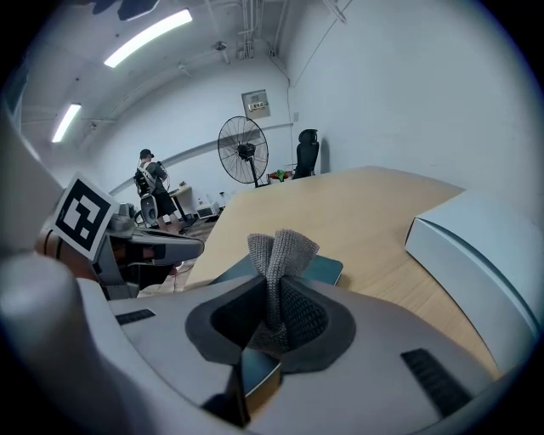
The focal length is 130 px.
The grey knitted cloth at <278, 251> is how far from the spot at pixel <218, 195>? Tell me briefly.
Looks like 9.5 ft.

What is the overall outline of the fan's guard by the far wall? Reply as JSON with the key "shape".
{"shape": "round"}

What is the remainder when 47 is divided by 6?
The remainder is 5.

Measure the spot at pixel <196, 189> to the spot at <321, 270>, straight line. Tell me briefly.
Close to 10.0 ft.

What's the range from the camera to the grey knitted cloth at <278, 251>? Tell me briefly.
About 0.3 ft.

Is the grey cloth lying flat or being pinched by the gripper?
The grey cloth is bunched up and pinched between the gripper's fingers.

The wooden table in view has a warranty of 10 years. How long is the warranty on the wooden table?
The wooden table's warranty is 10 years.

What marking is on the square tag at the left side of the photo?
It has a black and white blocky pattern, like a fiducial marker.

